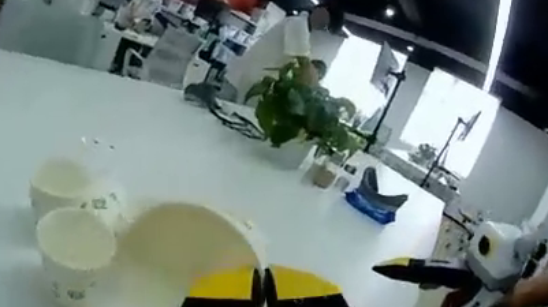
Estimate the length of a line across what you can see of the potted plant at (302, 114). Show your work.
Actual size ≈ 25.0 cm
Edges: (265, 133), (336, 98)
Size in pixels = √((336 − 265)² + (133 − 98)²) = 79 px
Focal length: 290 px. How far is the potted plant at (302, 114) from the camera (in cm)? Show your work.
Depth = focal length × actual size / size in pixels = 290 × 25.0 / 79 = 91.8 cm
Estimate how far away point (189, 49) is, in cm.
245.5
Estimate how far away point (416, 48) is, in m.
5.135
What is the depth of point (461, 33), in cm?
365.8
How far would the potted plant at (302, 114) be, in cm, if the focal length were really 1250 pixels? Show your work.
Depth = focal length × actual size / size in pixels = 1250 × 25.0 / 79 = 395.6 cm
